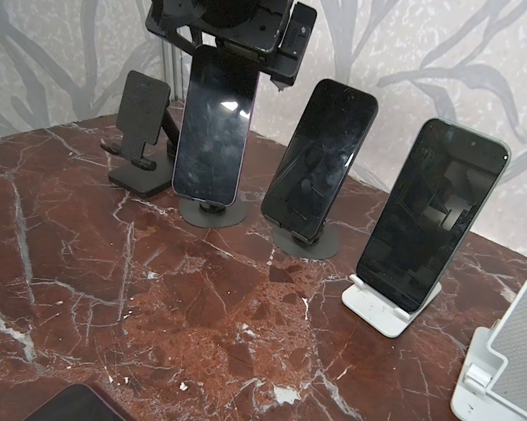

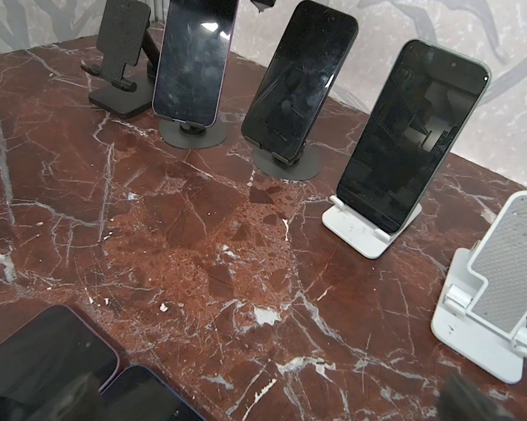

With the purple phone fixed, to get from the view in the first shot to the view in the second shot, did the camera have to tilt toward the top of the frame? No.
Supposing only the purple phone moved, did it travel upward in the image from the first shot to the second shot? Yes.
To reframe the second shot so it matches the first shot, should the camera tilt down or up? Up.
